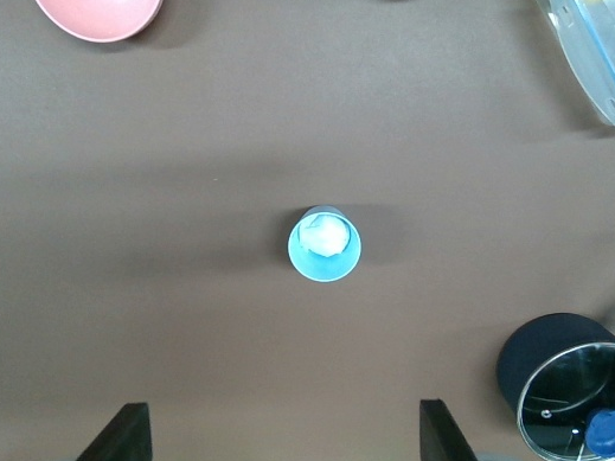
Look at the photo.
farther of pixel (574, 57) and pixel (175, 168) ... pixel (175, 168)
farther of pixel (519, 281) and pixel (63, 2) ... pixel (519, 281)
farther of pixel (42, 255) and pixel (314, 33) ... pixel (42, 255)
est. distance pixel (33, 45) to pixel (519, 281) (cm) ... 64.1
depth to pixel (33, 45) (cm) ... 52.0
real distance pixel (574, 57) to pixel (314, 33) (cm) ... 27.2
